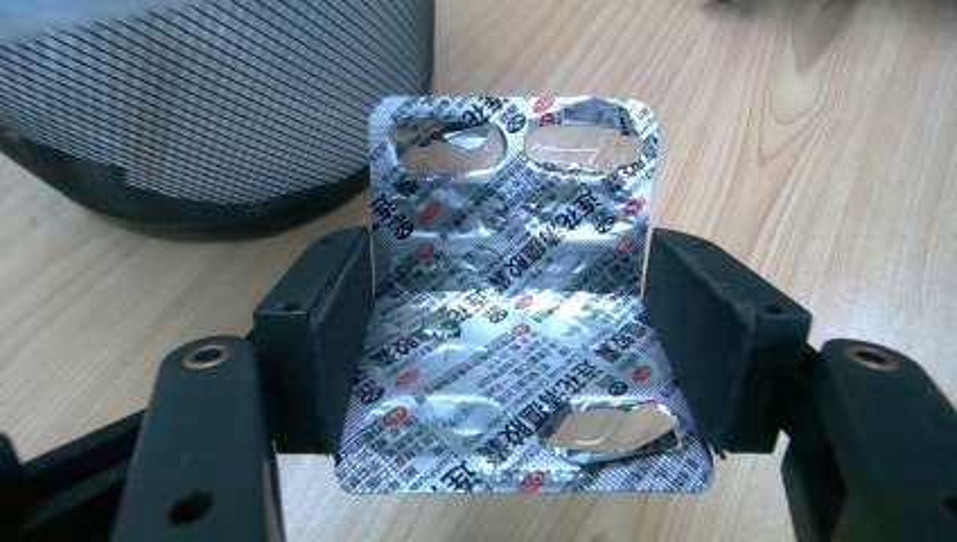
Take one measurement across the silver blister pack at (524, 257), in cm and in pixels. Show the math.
True span ≈ 6.3 cm
Edge pixels: (524, 98), (524, 491)
Span in the image = 491 - 98 = 393 px
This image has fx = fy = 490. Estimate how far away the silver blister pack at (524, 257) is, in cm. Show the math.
Depth = focal length × true span / span in the image = 490 × 6.3 / 393 = 7.9 cm
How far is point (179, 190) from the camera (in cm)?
17.5
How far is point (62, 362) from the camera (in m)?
0.18
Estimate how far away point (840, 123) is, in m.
0.24
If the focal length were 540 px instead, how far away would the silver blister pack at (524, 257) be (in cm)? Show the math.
Depth = focal length × true span / span in the image = 540 × 6.3 / 393 = 8.7 cm
